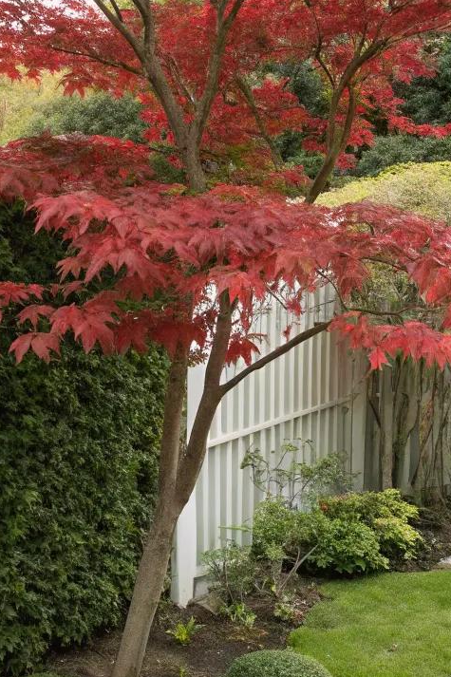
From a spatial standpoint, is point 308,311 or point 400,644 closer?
point 400,644

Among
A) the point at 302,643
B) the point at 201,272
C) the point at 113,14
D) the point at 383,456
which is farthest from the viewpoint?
the point at 383,456

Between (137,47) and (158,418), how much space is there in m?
2.10

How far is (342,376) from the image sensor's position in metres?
7.00

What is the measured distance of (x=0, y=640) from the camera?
155 inches

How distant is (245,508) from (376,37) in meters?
3.04

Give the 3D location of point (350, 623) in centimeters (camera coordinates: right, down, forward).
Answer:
(65, 148, 504)

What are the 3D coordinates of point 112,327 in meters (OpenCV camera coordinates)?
(-0.42, -0.04, 3.61)

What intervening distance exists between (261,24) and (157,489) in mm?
2148

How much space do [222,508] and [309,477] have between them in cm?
74

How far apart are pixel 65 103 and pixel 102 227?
15.7 meters

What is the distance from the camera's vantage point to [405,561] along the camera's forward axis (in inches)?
241

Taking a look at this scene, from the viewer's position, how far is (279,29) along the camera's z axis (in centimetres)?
404

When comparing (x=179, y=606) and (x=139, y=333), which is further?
(x=179, y=606)

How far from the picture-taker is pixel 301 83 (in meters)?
14.7

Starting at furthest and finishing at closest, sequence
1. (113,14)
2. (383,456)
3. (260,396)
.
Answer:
(383,456) > (260,396) > (113,14)

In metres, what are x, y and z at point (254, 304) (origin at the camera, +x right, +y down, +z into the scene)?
(0.17, -0.19, 5.50)

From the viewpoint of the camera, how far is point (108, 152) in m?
3.82

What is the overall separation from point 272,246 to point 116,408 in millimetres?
2007

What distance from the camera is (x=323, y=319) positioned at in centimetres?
691

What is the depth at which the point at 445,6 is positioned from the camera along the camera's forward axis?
12.8 ft

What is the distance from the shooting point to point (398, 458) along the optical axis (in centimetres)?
731

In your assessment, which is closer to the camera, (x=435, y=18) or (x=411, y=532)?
(x=435, y=18)
